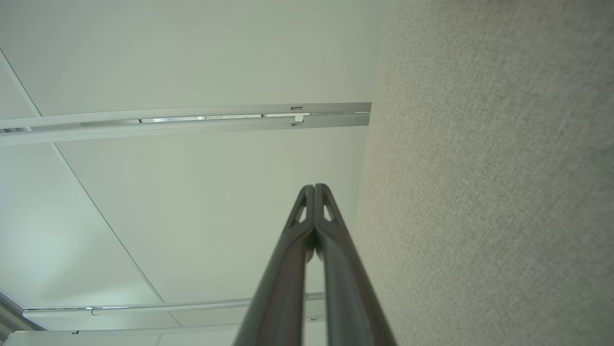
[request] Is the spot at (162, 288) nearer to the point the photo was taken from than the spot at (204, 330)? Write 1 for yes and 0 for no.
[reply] 1
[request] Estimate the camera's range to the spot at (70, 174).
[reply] The distance between the lens and the spot at (70, 174) is 721 millimeters.
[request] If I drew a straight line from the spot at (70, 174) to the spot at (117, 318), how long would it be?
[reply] The distance of the spot at (70, 174) from the spot at (117, 318) is about 957 millimeters.
